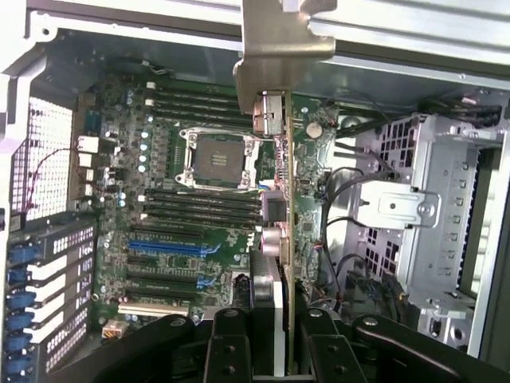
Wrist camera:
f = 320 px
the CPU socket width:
86mm
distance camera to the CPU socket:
389mm
